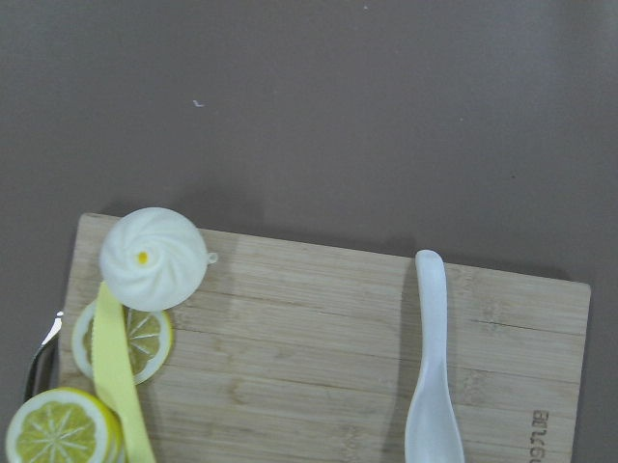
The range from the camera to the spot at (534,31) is 0.31 m.
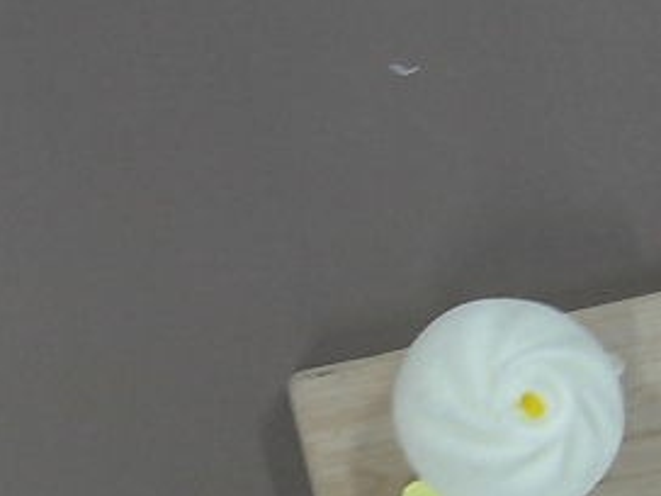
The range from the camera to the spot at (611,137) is 0.35 m.
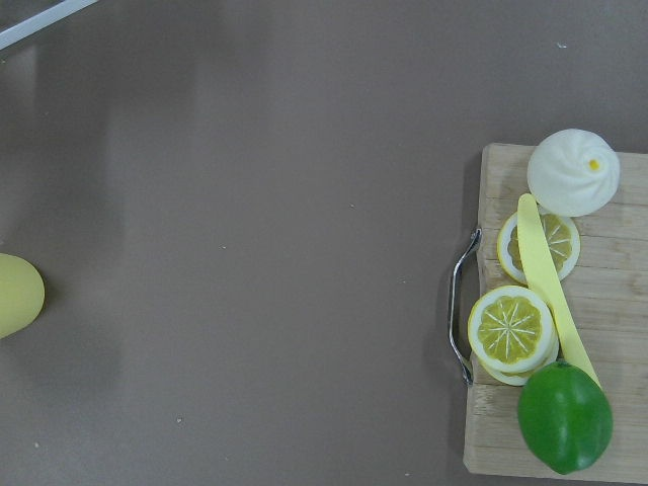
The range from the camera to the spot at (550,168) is 0.31 m.
